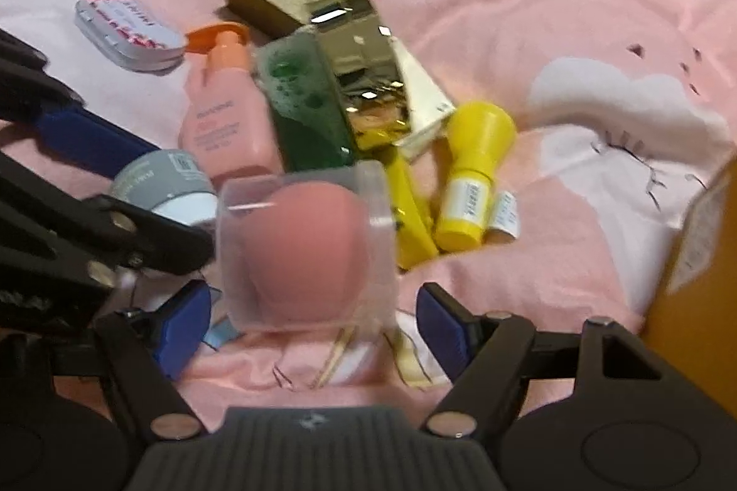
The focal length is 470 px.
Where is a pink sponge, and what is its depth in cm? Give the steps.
Position in the image: (303, 244)
Edges: (303, 182), (308, 322)
Apparent span = √((308 − 303)² + (322 − 182)²) = 140 px
Physical span ≈ 4.0 cm
Distance from the camera = focal length × physical span ÷ apparent span = 470 × 4.0 ÷ 140 = 13.4 cm
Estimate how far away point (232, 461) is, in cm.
4.7
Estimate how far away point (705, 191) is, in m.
0.18
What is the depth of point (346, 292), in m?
0.13
